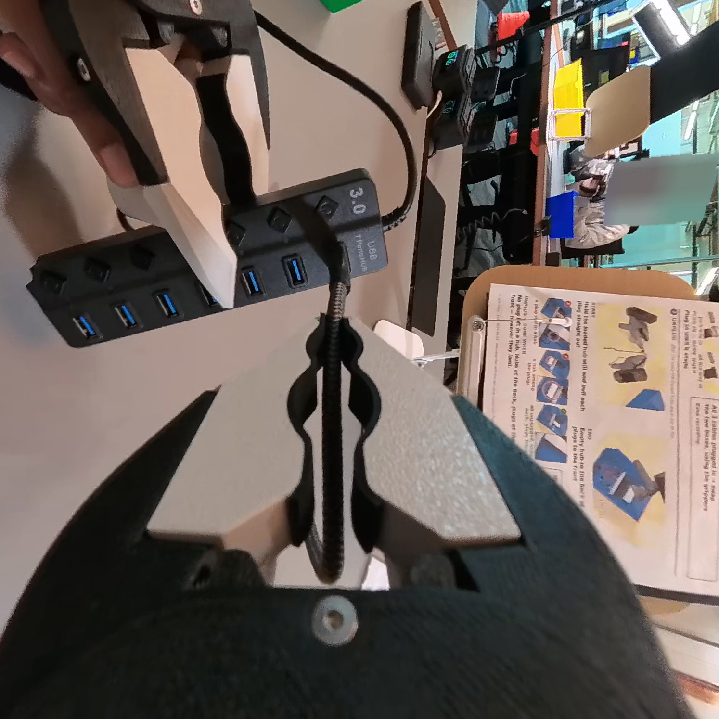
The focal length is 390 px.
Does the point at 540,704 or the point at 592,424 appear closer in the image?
the point at 540,704

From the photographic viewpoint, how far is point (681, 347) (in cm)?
41.3

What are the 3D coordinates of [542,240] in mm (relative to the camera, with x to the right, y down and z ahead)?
(777, -520, 1710)

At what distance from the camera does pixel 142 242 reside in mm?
174

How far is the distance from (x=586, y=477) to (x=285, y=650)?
16.80 inches

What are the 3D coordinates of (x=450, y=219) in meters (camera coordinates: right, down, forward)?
(0.169, -0.270, 0.745)

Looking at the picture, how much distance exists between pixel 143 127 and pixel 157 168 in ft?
0.042

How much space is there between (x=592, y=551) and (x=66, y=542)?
0.084 metres

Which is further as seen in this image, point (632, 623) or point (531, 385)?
point (531, 385)

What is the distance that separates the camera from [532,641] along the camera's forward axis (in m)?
0.050

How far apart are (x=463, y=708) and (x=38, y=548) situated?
0.848 ft

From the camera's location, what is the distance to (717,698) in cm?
485.8

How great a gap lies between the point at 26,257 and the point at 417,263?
516 millimetres

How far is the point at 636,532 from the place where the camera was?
0.391 meters

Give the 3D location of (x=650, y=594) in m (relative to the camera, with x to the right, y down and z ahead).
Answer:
(0.270, 0.217, 0.386)

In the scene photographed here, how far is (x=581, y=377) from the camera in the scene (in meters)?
0.412

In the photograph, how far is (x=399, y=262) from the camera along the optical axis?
22.49 inches

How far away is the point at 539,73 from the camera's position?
1893mm

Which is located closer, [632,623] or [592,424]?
[632,623]

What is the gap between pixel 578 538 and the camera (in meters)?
0.067

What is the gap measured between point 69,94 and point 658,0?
2.362 m
